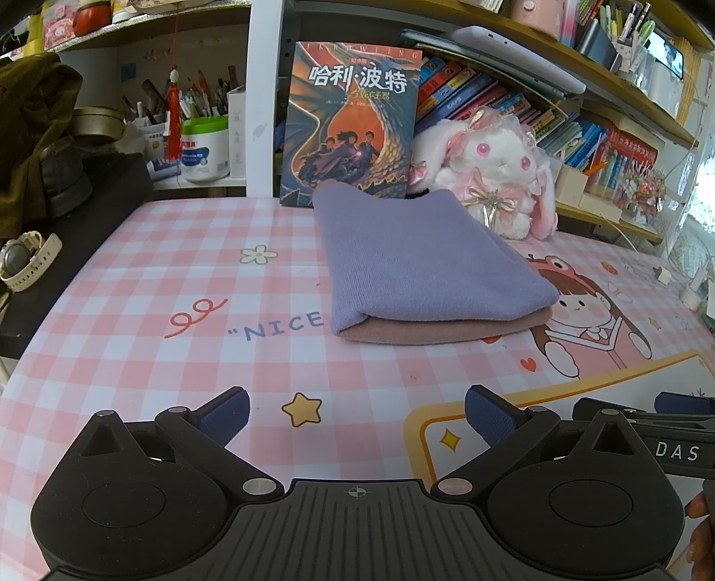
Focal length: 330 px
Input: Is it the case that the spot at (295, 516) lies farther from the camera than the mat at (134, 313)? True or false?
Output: false
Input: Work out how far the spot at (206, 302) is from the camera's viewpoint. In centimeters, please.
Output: roughly 26.5cm
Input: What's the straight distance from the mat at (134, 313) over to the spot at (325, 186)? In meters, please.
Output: roughly 0.244m
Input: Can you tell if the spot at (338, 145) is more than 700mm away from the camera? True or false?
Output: false
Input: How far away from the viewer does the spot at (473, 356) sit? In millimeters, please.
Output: roughly 256mm
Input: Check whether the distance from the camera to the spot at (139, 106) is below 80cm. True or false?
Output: true
